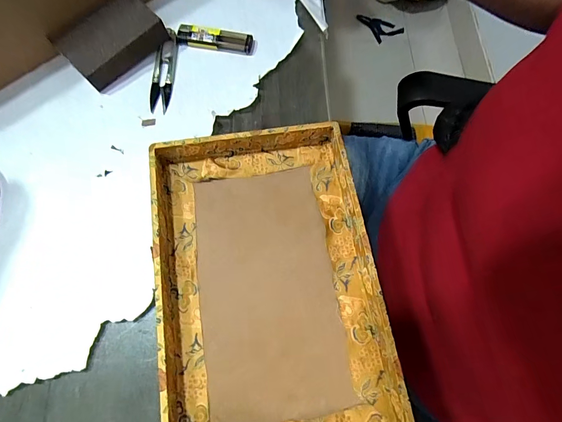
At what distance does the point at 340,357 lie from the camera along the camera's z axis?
270 millimetres

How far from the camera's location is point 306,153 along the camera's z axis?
32.7 centimetres

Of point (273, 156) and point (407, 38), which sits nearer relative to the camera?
point (273, 156)

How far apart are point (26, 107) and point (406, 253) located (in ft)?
1.333

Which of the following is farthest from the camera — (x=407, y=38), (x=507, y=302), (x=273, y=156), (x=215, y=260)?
(x=407, y=38)

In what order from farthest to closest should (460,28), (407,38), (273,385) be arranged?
(407,38), (460,28), (273,385)

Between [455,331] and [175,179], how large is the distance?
276mm

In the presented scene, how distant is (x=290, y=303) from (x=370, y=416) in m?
0.103

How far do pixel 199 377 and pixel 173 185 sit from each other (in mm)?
166

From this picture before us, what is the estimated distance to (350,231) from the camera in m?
0.304

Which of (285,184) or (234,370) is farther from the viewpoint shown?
(285,184)

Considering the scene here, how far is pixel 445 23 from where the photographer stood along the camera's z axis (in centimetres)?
127.8

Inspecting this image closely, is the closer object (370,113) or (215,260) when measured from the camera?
(215,260)

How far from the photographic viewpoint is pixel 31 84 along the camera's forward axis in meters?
0.344

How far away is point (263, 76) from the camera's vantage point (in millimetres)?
356

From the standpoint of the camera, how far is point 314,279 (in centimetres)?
29.1

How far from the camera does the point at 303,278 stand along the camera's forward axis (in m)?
0.291

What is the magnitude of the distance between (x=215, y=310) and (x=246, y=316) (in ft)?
0.086

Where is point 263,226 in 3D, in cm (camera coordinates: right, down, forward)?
(-1.5, 1.4, 30.1)

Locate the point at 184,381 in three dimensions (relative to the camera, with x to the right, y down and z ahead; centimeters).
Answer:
(-7.5, 13.3, 26.0)

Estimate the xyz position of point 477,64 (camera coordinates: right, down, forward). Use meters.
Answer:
(0.712, -0.528, 1.207)

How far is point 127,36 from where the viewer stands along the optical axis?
13.24 inches

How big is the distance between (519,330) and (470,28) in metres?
1.274
